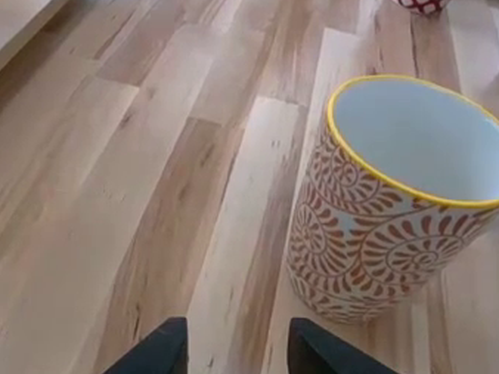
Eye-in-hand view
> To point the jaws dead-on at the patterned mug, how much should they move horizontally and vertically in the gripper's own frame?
Right: 6.3 centimeters, up: 1.6 centimeters
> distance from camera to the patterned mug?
17.9 centimeters
